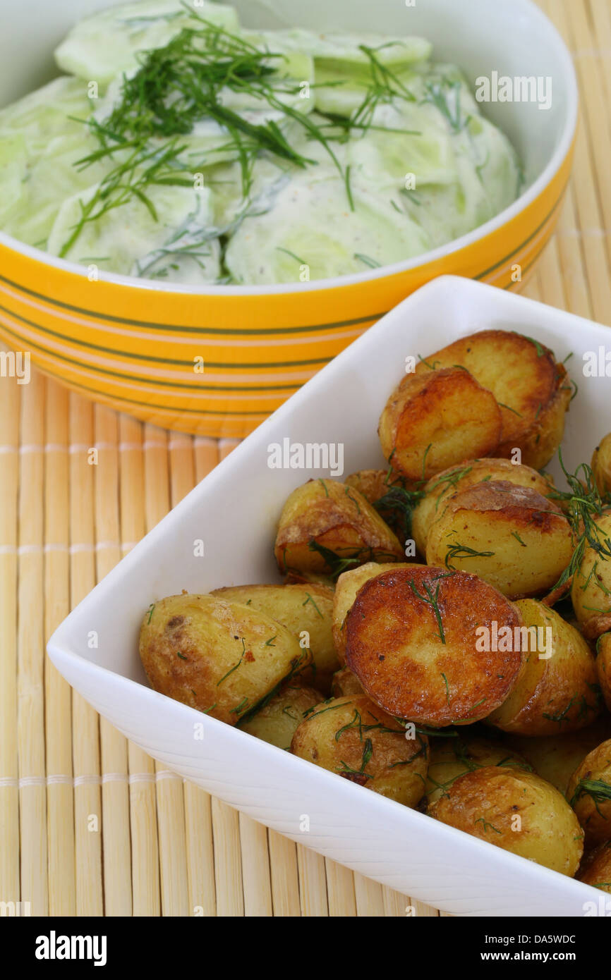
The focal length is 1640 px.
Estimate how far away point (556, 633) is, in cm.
39.5
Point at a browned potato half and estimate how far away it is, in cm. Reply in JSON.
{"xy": [432, 644], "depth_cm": 37.8}
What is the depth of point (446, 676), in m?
0.375
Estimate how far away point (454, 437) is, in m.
0.451
